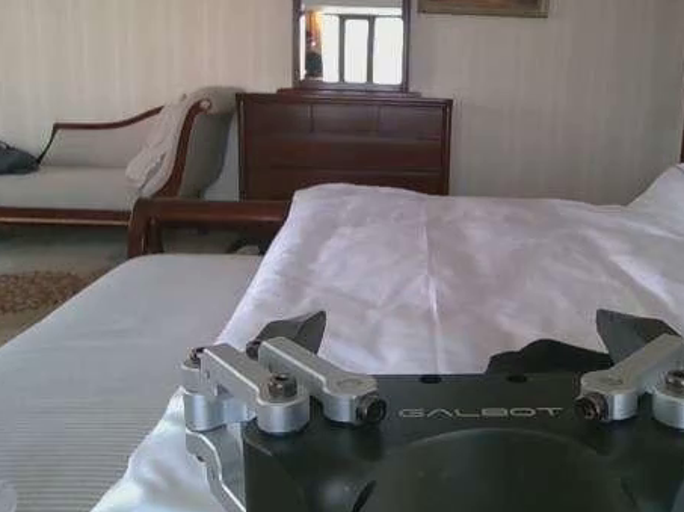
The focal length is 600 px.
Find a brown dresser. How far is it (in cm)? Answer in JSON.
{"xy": [304, 139], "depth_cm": 319.8}
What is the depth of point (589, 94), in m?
3.75
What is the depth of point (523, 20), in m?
3.65
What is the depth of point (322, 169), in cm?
322.7
